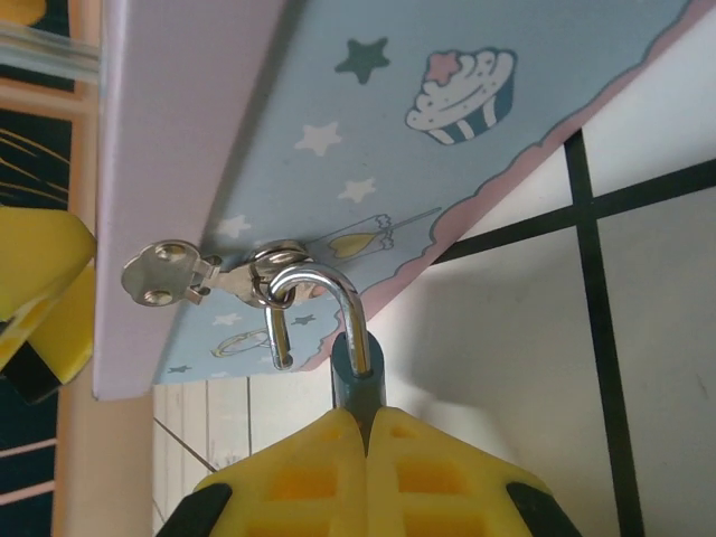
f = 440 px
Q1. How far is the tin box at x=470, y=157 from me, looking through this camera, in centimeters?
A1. Roughly 8.1 cm from the viewpoint.

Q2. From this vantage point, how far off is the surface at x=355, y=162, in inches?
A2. About 3.0 in from the camera.

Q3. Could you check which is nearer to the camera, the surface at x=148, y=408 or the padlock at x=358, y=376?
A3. The padlock at x=358, y=376 is nearer.

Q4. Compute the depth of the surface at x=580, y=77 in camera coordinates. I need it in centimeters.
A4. That's 7.0 cm.

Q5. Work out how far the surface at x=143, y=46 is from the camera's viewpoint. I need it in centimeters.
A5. Its depth is about 5.1 cm.

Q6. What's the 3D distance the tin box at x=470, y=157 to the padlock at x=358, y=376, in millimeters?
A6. ~51 mm

